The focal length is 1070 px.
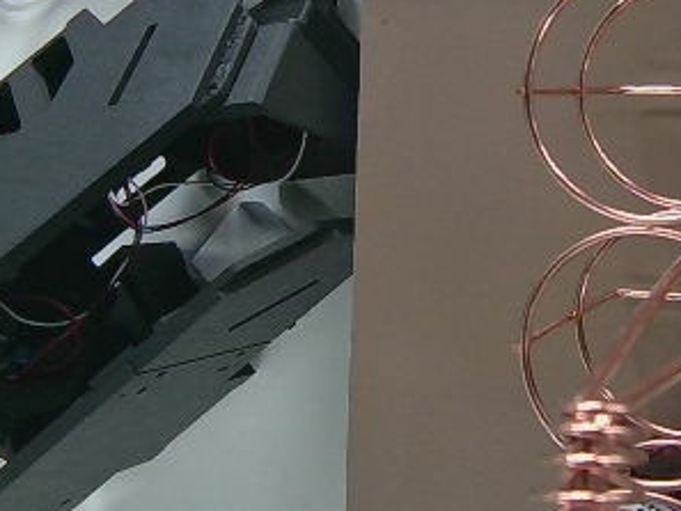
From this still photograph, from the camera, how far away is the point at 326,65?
53.9 centimetres

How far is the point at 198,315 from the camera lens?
510 mm

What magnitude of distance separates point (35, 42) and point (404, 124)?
1.143 feet

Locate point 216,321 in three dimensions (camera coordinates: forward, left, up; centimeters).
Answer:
(52.9, 5.8, -3.1)

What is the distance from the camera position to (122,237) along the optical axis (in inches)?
25.84

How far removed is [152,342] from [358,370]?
0.10 m

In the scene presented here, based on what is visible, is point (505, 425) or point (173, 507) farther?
point (173, 507)

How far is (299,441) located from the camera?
2.158 feet

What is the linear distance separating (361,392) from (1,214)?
0.19 metres

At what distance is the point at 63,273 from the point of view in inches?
24.13

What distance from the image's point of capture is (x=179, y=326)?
514mm

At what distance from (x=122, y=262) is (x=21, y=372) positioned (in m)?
0.08

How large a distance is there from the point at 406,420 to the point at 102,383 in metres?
0.14

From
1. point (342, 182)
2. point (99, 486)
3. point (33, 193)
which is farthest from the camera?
point (99, 486)

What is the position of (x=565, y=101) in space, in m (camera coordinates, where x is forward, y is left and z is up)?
(0.467, -0.100, 0.069)

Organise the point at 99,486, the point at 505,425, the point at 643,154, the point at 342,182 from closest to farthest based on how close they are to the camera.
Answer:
the point at 643,154 → the point at 505,425 → the point at 342,182 → the point at 99,486

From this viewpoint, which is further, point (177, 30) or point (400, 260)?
point (177, 30)

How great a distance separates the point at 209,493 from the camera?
0.69 m

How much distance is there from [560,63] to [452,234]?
9.4cm

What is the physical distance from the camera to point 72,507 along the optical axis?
0.70 metres

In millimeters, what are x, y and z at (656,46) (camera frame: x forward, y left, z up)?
(446, -137, 90)

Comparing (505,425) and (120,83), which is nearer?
(505,425)

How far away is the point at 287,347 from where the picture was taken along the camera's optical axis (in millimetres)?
657
